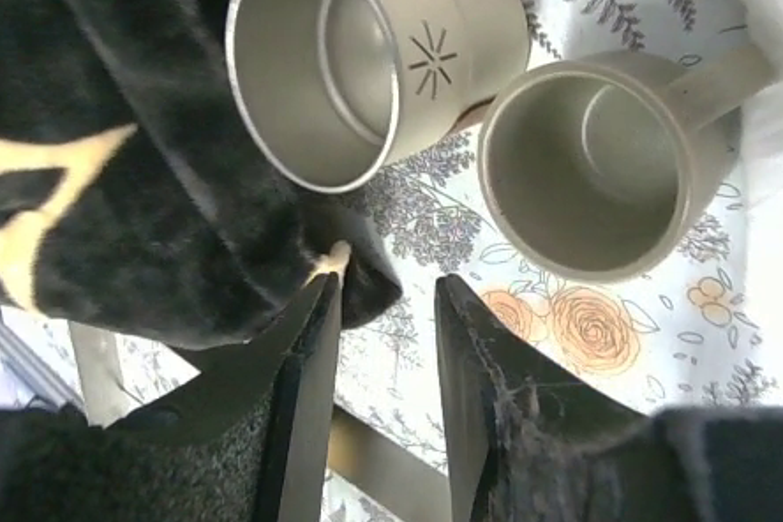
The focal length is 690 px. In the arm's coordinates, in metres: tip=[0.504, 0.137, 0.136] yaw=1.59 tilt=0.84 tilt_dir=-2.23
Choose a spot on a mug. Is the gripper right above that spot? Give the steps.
Mug: at (605, 150)
Going straight down, the gripper lands at: (622, 149)
Error right in the image ≈ -0.005 m
Error up in the image ≈ -0.001 m
Image right, in the arm's axes = (cos(yaw), sin(yaw)) = (cos(1.59), sin(1.59)) = (-0.019, 1.000)
Image up, in the arm's axes = (-sin(yaw), cos(yaw)) = (-1.000, -0.019)
Move = error right × image right + error up × image up = -0.005 × (-0.019, 1.000) + (-0.001) × (-1.000, -0.019) = (0.001, -0.005) m
Target = tip + move = (0.504, 0.137) + (0.001, -0.005) = (0.505, 0.132) m
Length of the move = √(0.001² + (-0.005)²) = 0.005 m
Lined up (within 0.02 m)? 0.005 < 0.02, so yes
